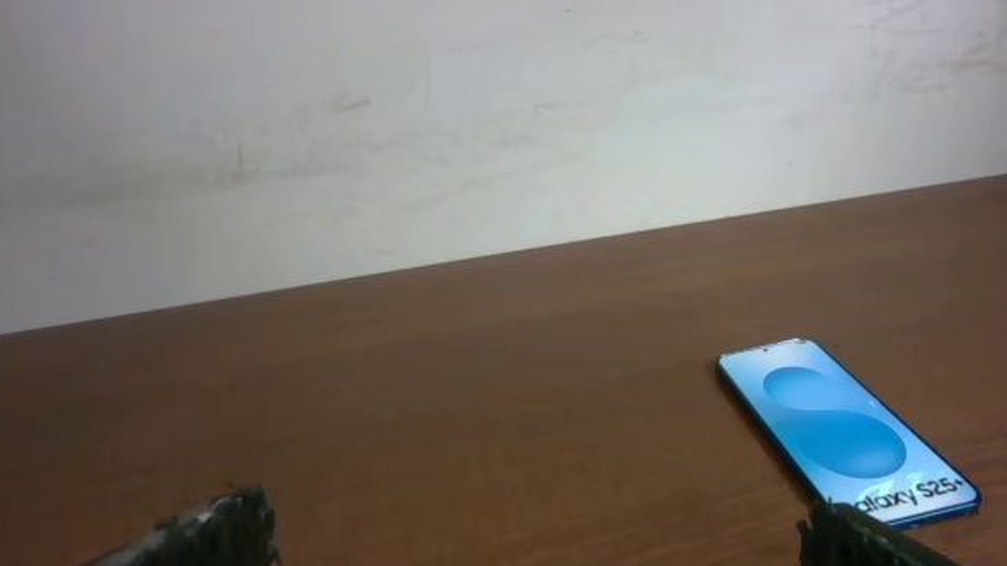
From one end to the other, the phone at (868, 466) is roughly 158 mm.
